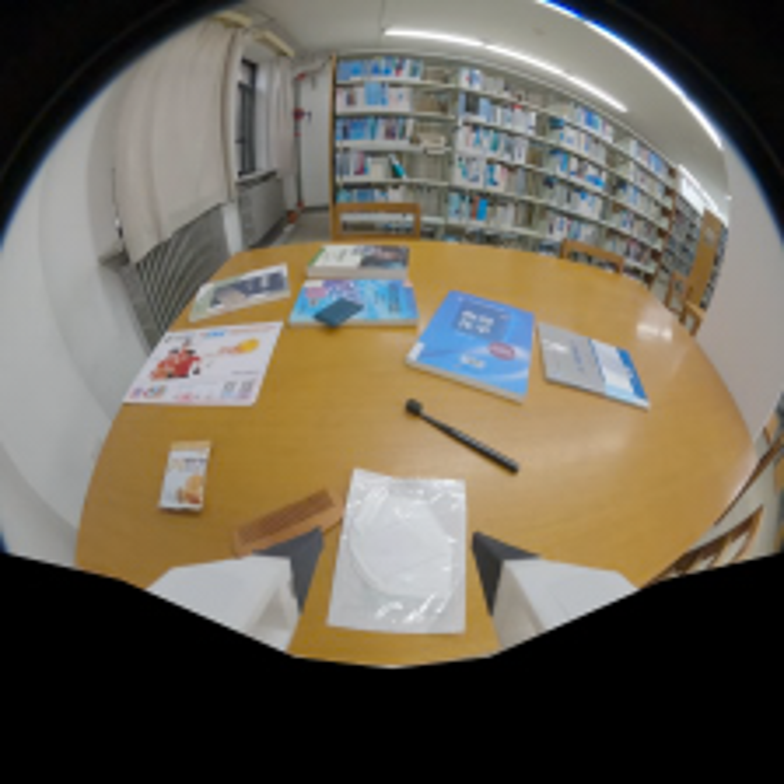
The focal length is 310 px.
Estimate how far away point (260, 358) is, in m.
0.513
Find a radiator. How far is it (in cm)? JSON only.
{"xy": [176, 264], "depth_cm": 143.2}
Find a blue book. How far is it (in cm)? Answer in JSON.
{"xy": [474, 341], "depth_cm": 55.1}
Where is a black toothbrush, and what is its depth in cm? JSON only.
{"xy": [460, 435], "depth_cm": 40.8}
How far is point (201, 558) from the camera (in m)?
0.272
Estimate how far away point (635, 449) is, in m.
0.396
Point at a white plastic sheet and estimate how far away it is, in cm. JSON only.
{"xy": [404, 526], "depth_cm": 31.9}
